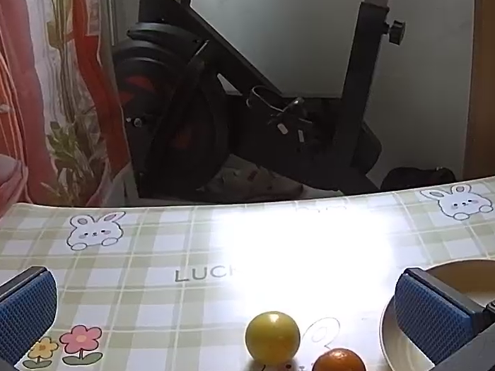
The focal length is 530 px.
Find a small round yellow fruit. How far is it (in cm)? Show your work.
Location: (271, 332)
Edge pixels: (245, 338), (300, 338)
Size in the image = 300 - 245 = 55 px
Actual size ≈ 4.5 cm
Distance = focal length × actual size / size in the image = 530 × 4.5 / 55 = 43.4 cm
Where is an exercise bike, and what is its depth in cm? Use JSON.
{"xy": [196, 102], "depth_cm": 137.7}
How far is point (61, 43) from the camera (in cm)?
109.8
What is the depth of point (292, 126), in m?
1.063
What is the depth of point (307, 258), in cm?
54.9
